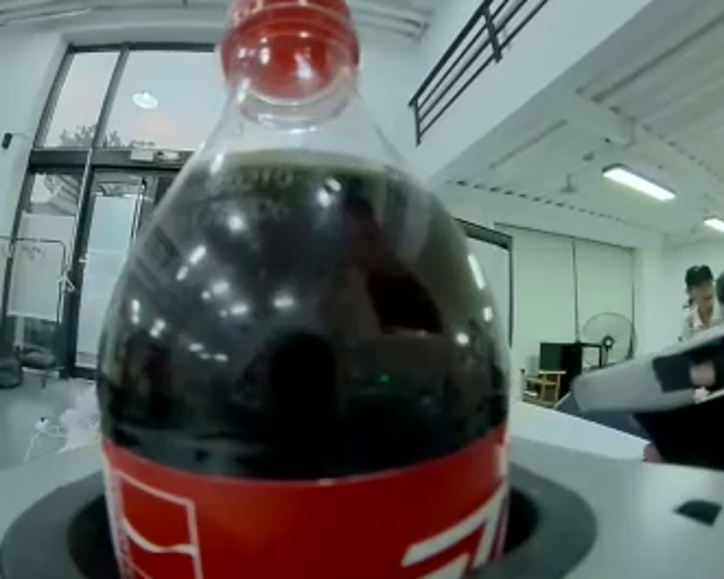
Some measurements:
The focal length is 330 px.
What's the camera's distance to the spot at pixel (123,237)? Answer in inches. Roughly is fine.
122

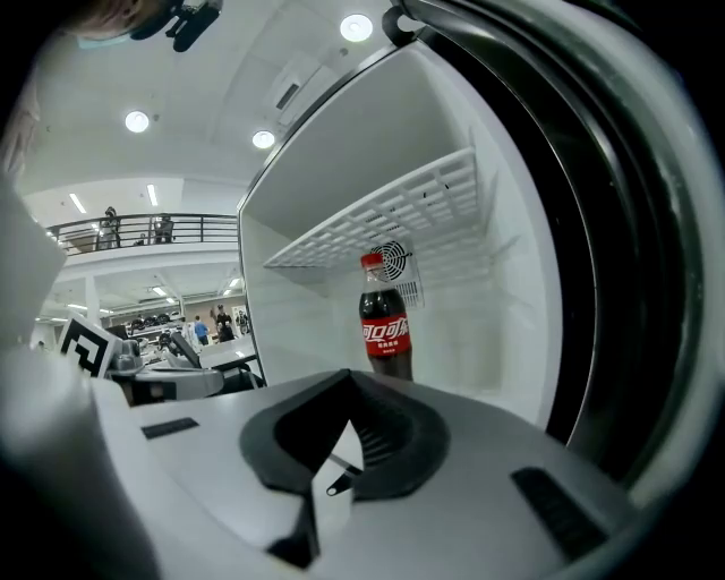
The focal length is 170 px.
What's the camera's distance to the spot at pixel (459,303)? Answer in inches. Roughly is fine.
11

